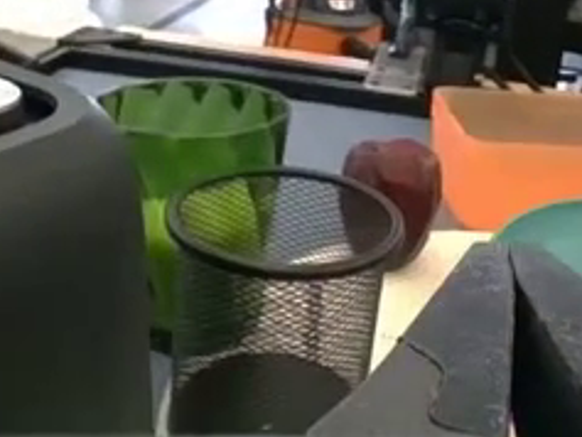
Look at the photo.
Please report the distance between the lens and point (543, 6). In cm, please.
About 100.3 cm
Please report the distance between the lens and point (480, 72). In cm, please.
About 72.8 cm
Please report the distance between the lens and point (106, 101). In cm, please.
About 38.9 cm
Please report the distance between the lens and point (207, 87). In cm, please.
About 41.6 cm
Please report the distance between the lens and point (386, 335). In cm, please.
About 42.0 cm
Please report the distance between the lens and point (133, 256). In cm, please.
About 18.6 cm
